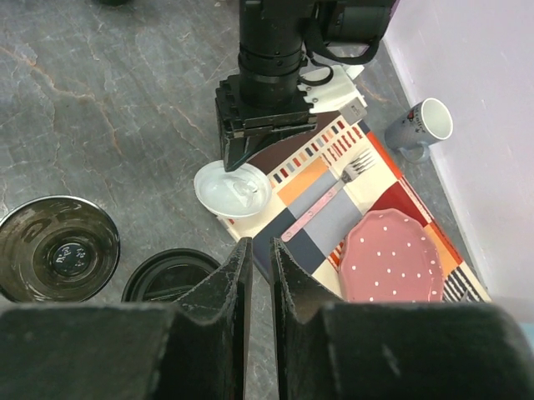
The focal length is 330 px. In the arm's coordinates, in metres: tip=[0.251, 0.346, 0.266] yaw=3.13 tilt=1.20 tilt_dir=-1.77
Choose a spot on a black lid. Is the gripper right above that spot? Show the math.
Black lid: pixel (171, 272)
Going straight down, the gripper lands at: (195, 268)
Gap right in the image ≈ -0.019 m
Gap up in the image ≈ -0.003 m
Image right, in the arm's axes = (cos(yaw), sin(yaw)) = (cos(3.13), sin(3.13)) = (-1.000, 0.012)
Image up, in the arm's axes = (-sin(yaw), cos(yaw)) = (-0.012, -1.000)
Move = gap right * image right + gap up * image up = -0.019 * (-1.000, 0.012) + (-0.003) * (-0.012, -1.000) = (0.019, 0.003) m
Goal = tip + move = (0.251, 0.346) + (0.019, 0.003) = (0.270, 0.349) m
Distance to move = sqrt(0.019^2 + 0.003^2) = 0.019 m
Lined up (within 0.02 m)? 0.019 < 0.02, so yes
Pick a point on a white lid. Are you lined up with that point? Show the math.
White lid: pixel (236, 195)
Going straight down, the gripper lands at: (195, 268)
Gap right in the image ≈ 0.072 m
Gap up in the image ≈ 0.101 m
Image right, in the arm's axes = (cos(yaw), sin(yaw)) = (cos(3.13), sin(3.13)) = (-1.000, 0.012)
Image up, in the arm's axes = (-sin(yaw), cos(yaw)) = (-0.012, -1.000)
Move = gap right * image right + gap up * image up = 0.072 * (-1.000, 0.012) + 0.101 * (-0.012, -1.000) = (-0.073, -0.100) m
Goal = tip + move = (0.251, 0.346) + (-0.073, -0.100) = (0.178, 0.246) m
Distance to move = sqrt((-0.073)^2 + (-0.100)^2) = 0.124 m
Lined up (within 0.02 m)? 0.124 >= 0.02, so no
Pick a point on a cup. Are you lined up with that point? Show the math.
Cup: pixel (425, 127)
Going straight down, the gripper lands at: (195, 268)
Gap right in the image ≈ 0.339 m
Gap up in the image ≈ 0.218 m
Image right, in the arm's axes = (cos(yaw), sin(yaw)) = (cos(3.13), sin(3.13)) = (-1.000, 0.012)
Image up, in the arm's axes = (-sin(yaw), cos(yaw)) = (-0.012, -1.000)
Move = gap right * image right + gap up * image up = 0.339 * (-1.000, 0.012) + 0.218 * (-0.012, -1.000) = (-0.342, -0.214) m
Goal = tip + move = (0.251, 0.346) + (-0.342, -0.214) = (-0.091, 0.132) m
Distance to move = sqrt((-0.342)^2 + (-0.214)^2) = 0.403 m
Lined up (within 0.02 m)? 0.403 >= 0.02, so no
